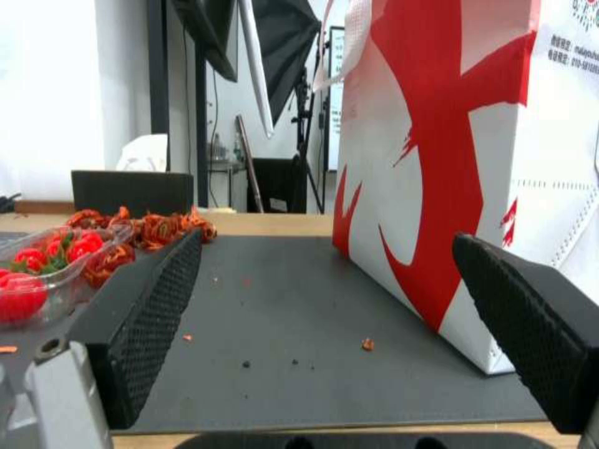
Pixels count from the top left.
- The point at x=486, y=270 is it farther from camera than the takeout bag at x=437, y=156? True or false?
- false
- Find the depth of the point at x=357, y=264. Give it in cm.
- about 38 cm
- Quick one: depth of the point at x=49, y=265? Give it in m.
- about 0.30 m
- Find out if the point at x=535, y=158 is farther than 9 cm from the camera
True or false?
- true
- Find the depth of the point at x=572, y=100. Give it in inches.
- about 7 in
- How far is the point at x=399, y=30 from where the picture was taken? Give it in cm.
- about 26 cm
